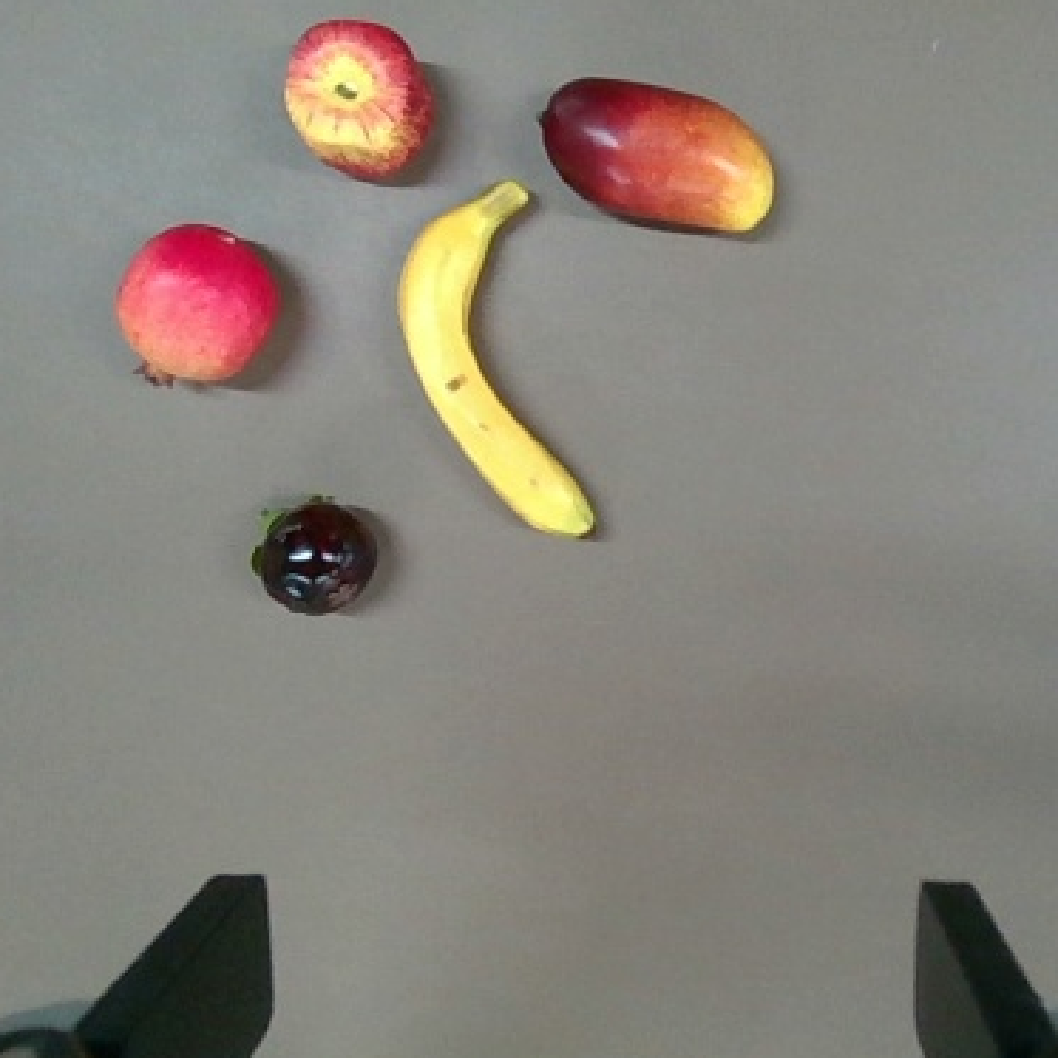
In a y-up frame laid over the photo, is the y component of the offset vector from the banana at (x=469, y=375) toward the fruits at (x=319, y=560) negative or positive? negative
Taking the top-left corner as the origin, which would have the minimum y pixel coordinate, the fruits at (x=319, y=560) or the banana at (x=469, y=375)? the banana
